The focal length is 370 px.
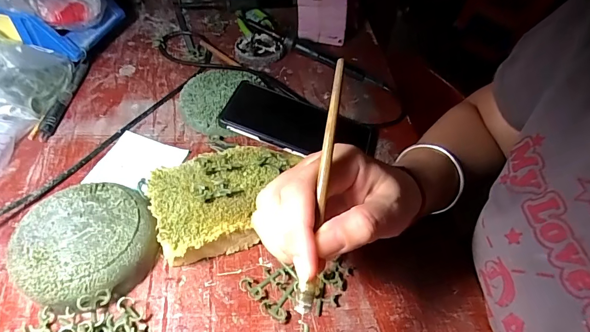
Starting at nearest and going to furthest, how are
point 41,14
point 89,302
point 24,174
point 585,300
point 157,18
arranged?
point 585,300 < point 89,302 < point 24,174 < point 41,14 < point 157,18

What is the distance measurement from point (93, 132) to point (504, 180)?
40.2 centimetres

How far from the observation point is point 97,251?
27.5 cm

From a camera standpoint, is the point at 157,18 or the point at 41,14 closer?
the point at 41,14

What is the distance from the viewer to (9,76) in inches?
15.23

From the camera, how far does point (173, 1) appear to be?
622mm

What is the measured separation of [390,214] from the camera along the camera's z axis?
21.0 centimetres

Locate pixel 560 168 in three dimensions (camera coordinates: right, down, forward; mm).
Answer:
(162, 2, 224)

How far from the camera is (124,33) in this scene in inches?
21.74

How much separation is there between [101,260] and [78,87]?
27.2cm

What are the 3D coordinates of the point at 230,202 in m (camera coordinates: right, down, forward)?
(-0.053, 0.030, 0.305)

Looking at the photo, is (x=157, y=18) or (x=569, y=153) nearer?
(x=569, y=153)

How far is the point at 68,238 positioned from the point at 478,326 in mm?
327

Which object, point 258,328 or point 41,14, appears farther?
point 41,14

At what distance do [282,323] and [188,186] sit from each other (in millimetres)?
135

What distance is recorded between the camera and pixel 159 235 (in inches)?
11.39

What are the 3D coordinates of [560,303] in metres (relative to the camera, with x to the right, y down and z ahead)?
(0.150, 0.078, 0.208)

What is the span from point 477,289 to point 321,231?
198mm

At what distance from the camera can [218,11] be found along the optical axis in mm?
601

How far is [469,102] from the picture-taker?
390 millimetres

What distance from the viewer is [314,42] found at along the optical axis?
562 mm

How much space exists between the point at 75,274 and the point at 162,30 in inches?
16.60

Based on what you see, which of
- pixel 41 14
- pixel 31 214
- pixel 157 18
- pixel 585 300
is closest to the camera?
pixel 585 300
